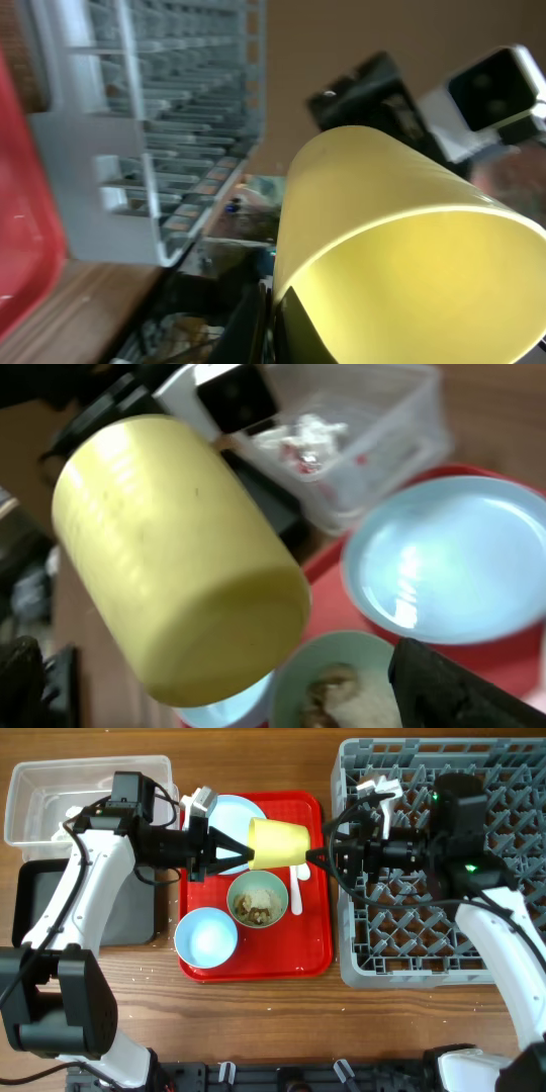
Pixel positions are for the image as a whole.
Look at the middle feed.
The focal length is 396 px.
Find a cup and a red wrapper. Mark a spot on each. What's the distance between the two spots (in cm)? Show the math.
Cup: pixel (179, 555), depth ~ 10.3 cm
Red wrapper: pixel (309, 459), depth ~ 52.6 cm
Difference across the image ~ 15.5 cm
Depth difference = 52.6 - 10.3 = 42.3 cm
Distance = sqrt(difference across the image**2 + depth difference**2) = sqrt(15.5**2 + 42.3**2) = 45.1 cm
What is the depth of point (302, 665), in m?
0.343
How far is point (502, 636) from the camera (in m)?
0.301
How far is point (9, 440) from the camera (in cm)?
66.0
